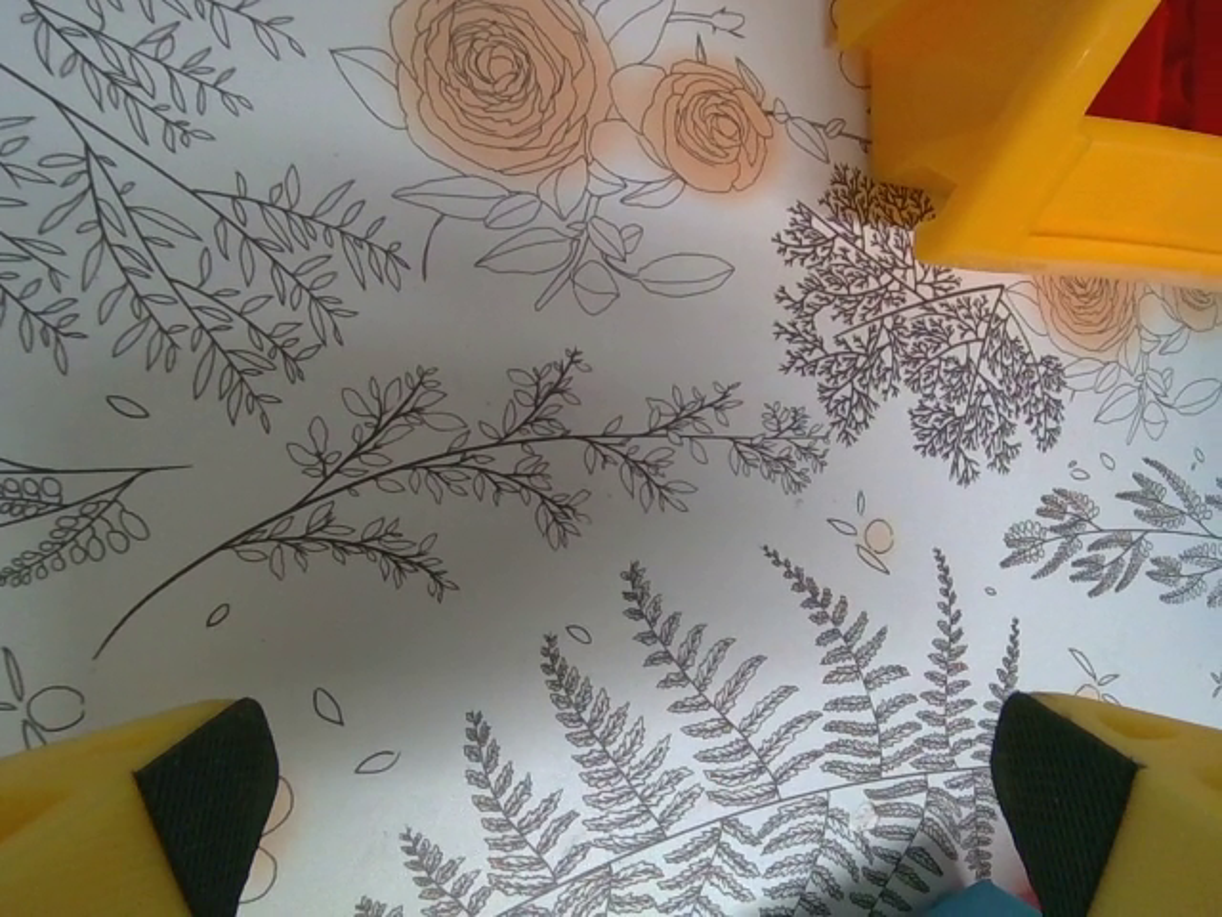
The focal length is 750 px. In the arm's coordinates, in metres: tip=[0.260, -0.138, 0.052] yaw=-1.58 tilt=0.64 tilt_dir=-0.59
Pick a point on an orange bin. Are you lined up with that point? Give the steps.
Orange bin: pixel (1054, 123)
Spot straight below the gripper: (545, 672)
Offset right in the image ≈ 0.065 m
Offset up in the image ≈ 0.086 m
Image right, in the arm's axes = (cos(yaw), sin(yaw)) = (cos(-1.58), sin(-1.58)) = (-0.009, -1.000)
Image up, in the arm's axes = (-sin(yaw), cos(yaw)) = (1.000, -0.009)
Move = offset right * image right + offset up * image up = 0.065 * (-0.009, -1.000) + 0.086 * (1.000, -0.009) = (0.085, -0.066) m
New position = tip + move = (0.260, -0.138) + (0.085, -0.066) = (0.345, -0.204) m
Length of the move = sqrt(0.085^2 + (-0.066)^2) = 0.108 m
Lined up (within 0.02 m)? 0.108 >= 0.02, so no
